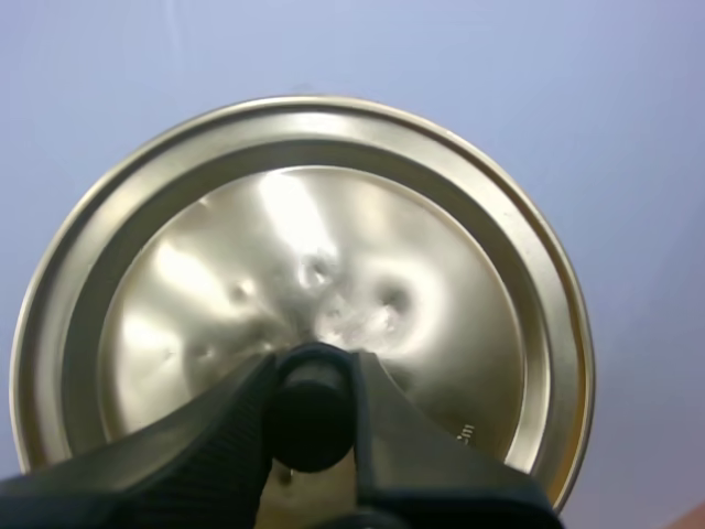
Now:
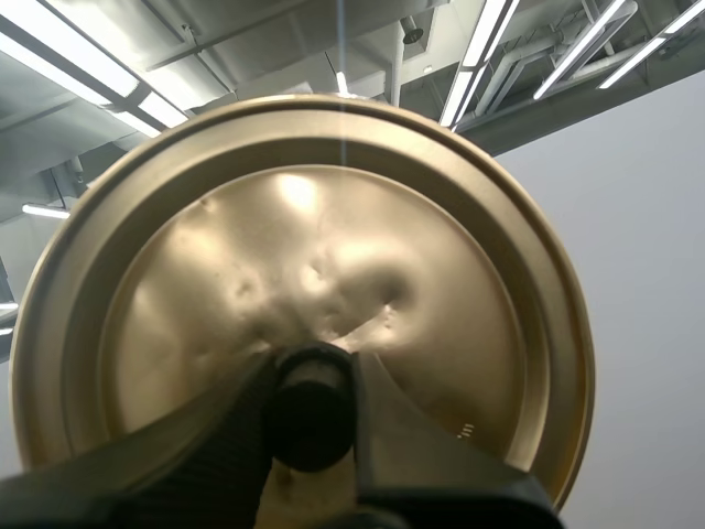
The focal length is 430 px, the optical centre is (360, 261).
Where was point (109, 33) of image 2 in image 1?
out of view
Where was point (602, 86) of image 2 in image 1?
out of view
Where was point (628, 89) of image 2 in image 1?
out of view
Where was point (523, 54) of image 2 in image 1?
out of view
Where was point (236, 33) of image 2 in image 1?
out of view
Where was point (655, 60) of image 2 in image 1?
out of view
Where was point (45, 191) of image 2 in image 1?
out of view
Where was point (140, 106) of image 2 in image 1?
out of view
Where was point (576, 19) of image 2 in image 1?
out of view
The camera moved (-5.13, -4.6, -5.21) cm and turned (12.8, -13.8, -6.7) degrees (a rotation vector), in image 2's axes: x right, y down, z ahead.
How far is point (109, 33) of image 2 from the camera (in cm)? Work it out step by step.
Same point in image 1: out of view, so can't triangulate
Depth by eye ≈ 228.3 cm
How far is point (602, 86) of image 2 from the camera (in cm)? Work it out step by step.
Same point in image 1: out of view, so can't triangulate
Depth by eye ≈ 399.5 cm
